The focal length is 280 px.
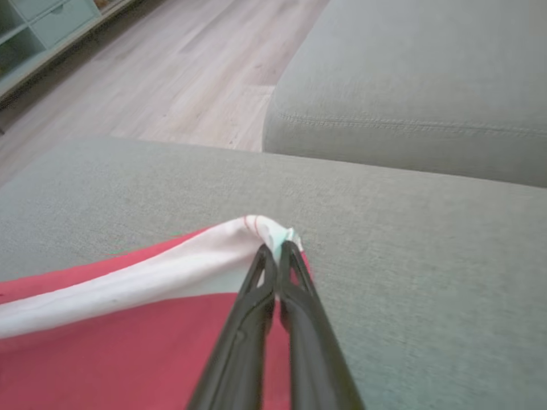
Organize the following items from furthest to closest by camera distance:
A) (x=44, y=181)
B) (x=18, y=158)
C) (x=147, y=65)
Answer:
(x=147, y=65), (x=18, y=158), (x=44, y=181)

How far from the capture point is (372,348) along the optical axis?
14.6 cm

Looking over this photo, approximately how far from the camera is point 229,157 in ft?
0.99

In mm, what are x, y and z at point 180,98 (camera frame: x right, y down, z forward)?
(-396, -453, 1233)

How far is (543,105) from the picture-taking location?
28.2 centimetres

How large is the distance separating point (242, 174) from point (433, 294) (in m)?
0.19

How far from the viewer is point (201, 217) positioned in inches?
9.70

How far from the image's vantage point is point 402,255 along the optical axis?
0.18 m

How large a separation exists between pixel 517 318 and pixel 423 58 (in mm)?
325

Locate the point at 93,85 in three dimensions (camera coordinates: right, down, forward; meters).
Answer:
(-1.003, -0.667, 1.597)

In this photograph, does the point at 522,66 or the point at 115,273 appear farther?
the point at 522,66

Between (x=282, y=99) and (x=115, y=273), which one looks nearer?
(x=115, y=273)

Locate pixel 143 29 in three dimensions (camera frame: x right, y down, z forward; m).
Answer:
(-0.892, -1.203, 1.993)

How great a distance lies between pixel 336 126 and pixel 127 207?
0.27m

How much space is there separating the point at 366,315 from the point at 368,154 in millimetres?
250

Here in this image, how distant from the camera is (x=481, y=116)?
0.990ft

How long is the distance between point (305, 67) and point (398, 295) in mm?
374

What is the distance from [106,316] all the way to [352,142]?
12.68 inches

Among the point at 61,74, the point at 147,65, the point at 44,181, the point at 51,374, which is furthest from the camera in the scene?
the point at 61,74

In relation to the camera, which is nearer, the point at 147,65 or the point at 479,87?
the point at 479,87

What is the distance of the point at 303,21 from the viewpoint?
140.5cm

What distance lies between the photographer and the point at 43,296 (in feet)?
0.63

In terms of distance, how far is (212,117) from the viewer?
3.539ft
